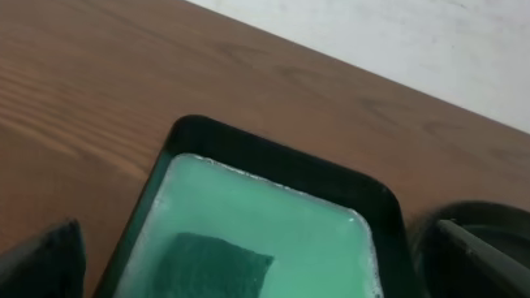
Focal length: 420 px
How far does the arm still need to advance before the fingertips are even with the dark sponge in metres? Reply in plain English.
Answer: Close to 0.095 metres.
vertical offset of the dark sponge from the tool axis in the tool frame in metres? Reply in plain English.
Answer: You need 0.121 metres down.
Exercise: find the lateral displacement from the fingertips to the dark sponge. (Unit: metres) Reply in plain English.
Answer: It comes to 0.024 metres to the left.
